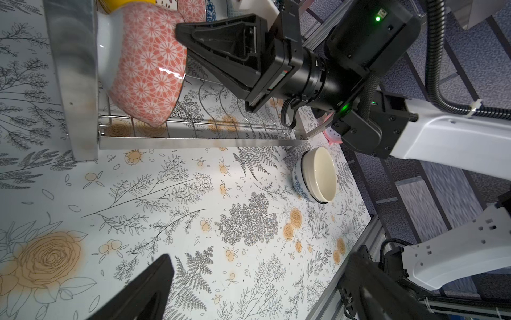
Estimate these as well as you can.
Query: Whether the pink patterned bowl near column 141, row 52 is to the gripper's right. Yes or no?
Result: No
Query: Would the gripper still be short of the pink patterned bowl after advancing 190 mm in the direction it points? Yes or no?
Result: No
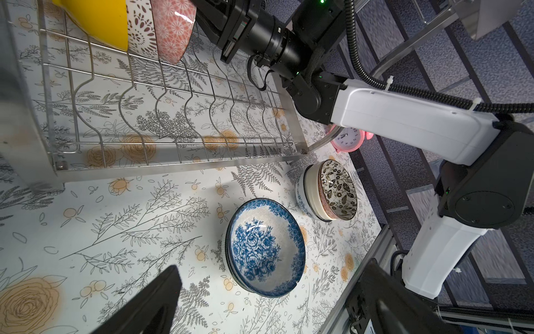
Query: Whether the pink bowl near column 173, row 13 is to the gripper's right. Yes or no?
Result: No
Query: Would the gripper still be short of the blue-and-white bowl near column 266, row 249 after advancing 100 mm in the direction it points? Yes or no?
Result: Yes
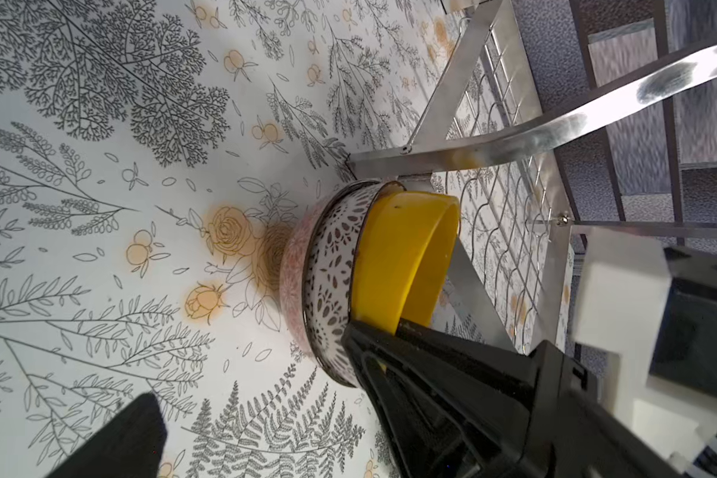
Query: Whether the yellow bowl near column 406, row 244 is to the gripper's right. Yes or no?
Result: Yes
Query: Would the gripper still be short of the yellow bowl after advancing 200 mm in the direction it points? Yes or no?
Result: No
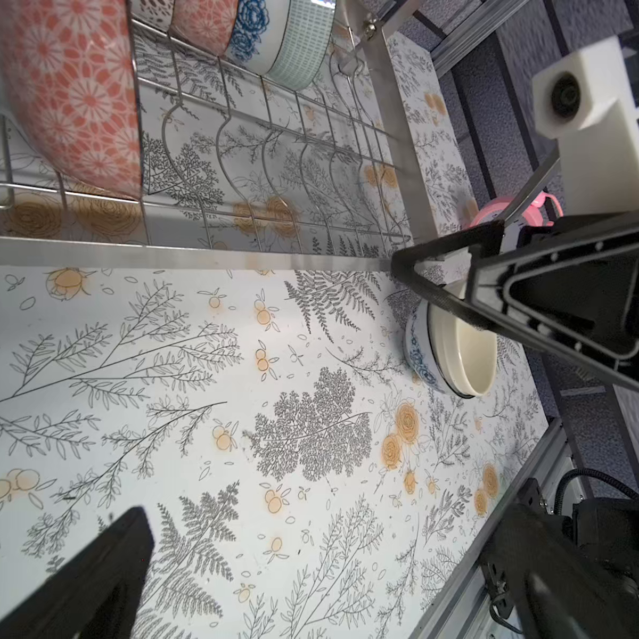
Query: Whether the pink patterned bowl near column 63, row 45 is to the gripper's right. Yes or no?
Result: No
